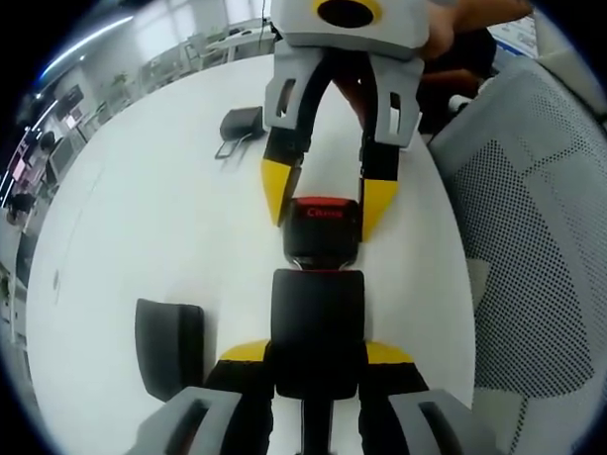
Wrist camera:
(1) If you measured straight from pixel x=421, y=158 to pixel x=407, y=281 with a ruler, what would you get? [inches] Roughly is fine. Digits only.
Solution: 6
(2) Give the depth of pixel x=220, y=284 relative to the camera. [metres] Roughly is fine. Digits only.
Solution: 0.14
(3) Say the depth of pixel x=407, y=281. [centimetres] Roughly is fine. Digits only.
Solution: 14
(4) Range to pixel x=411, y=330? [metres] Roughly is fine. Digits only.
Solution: 0.12
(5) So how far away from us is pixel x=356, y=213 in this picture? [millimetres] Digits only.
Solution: 136
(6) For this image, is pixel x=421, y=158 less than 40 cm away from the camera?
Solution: yes
